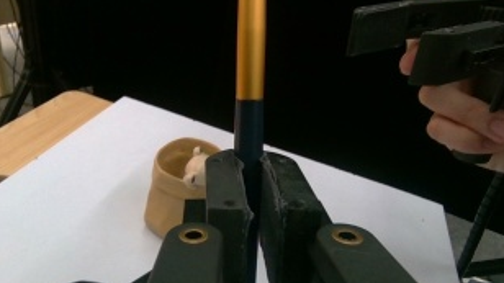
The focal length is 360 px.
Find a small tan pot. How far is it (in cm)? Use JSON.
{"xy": [167, 193], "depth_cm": 32.6}
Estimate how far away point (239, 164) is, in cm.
10.0
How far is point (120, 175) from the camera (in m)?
0.42
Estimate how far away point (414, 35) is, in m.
0.20
